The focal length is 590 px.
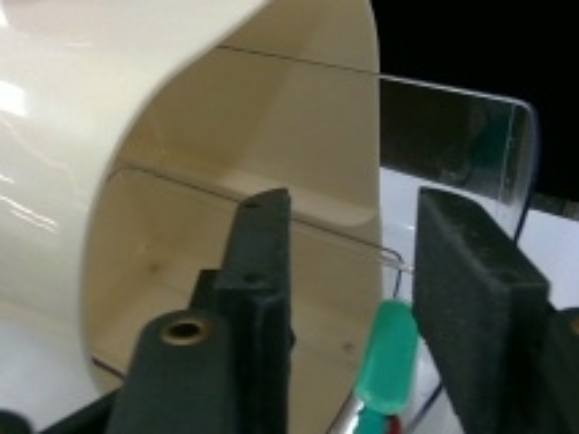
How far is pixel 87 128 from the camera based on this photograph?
0.11 metres

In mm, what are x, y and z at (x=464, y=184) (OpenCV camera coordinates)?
(60, -11, 197)

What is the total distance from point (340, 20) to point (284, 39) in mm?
24

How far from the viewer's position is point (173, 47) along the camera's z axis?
0.12 m

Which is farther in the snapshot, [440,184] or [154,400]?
[440,184]

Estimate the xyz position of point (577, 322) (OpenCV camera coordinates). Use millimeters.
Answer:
(35, 13, 70)

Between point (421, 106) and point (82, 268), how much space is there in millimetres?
122

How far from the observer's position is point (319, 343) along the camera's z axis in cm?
29.5

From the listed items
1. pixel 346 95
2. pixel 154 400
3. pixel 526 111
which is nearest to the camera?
pixel 154 400

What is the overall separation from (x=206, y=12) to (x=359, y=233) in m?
0.13

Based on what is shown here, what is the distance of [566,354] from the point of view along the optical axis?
0.07m

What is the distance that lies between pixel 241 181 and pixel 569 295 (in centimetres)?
19.3

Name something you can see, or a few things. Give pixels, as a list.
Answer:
- green clip (389, 359)

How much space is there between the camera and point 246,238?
0.297 ft

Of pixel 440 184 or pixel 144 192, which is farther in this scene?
pixel 144 192

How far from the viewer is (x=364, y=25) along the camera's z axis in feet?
0.60

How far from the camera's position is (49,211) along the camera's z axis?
0.11 m

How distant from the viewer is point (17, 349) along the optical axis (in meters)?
0.14
